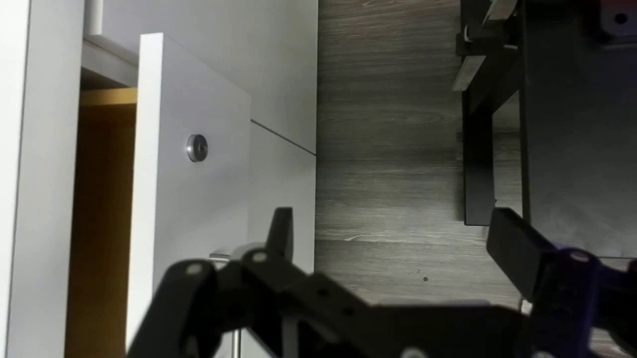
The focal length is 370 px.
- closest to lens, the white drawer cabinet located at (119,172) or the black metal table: black metal table
